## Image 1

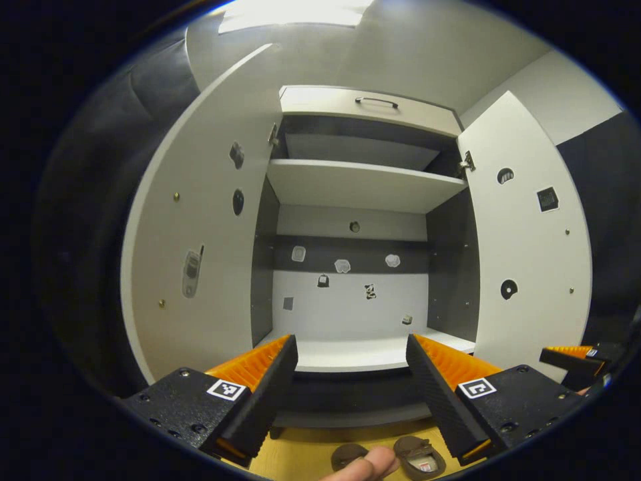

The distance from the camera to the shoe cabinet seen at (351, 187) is 52.2cm.
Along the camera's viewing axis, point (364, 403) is 37.4cm out.
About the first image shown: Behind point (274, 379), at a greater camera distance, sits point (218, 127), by 9.9cm.
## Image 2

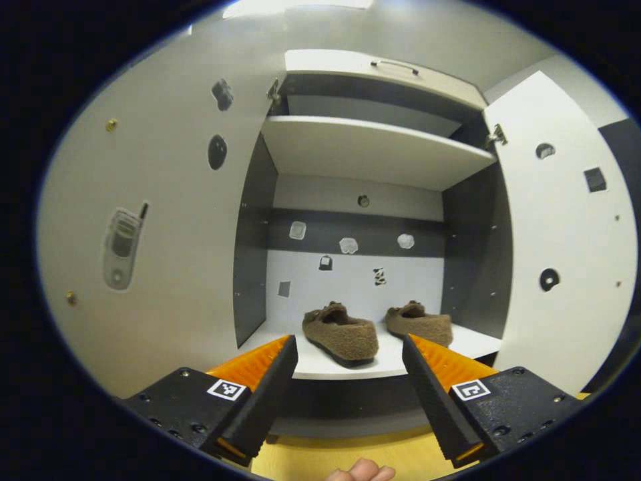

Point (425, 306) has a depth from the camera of 51.2cm.
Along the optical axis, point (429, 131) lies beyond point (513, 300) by 23.1cm.
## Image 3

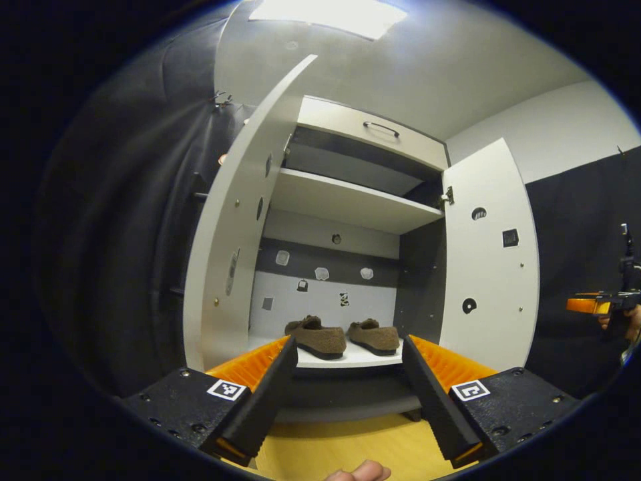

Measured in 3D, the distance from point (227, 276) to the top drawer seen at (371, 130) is 58.4cm.
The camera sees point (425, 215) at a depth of 56.5cm.
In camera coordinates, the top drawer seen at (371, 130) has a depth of 53.9cm.
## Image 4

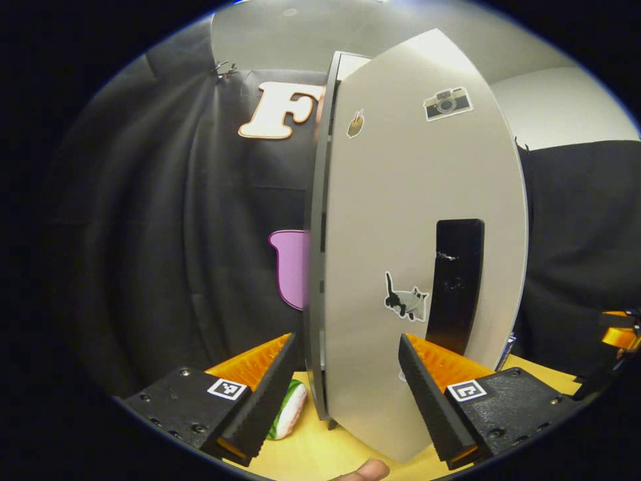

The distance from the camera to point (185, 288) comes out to 49.8cm.
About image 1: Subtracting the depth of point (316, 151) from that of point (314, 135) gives -8.1cm.
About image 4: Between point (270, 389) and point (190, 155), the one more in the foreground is point (270, 389).
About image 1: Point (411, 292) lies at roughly 59.9cm from the camera.
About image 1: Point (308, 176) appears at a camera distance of 48.6cm.
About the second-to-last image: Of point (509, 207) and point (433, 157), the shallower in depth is point (509, 207).
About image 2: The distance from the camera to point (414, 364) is 10.2cm.
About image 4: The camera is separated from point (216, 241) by 58.6cm.
